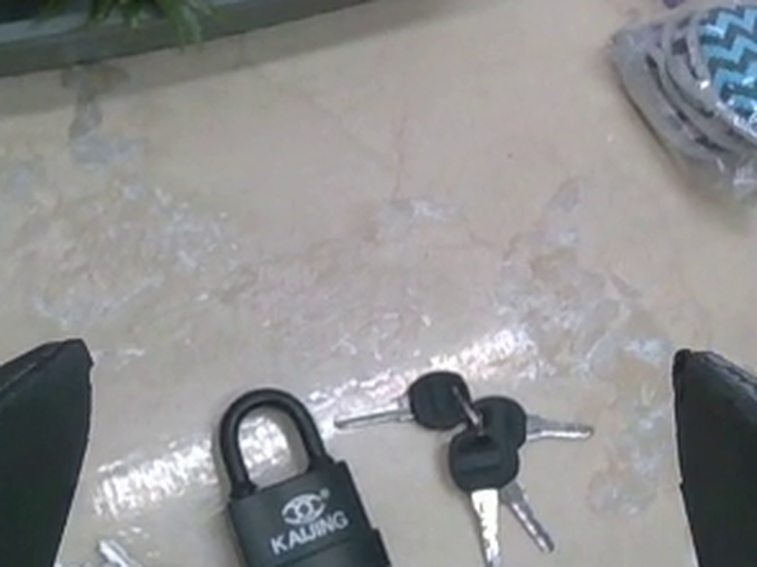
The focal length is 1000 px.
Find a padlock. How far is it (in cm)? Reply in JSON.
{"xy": [304, 532], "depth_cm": 39.2}
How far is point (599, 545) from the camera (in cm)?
46.0
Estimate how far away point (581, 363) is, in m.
0.494
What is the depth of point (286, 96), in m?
0.496
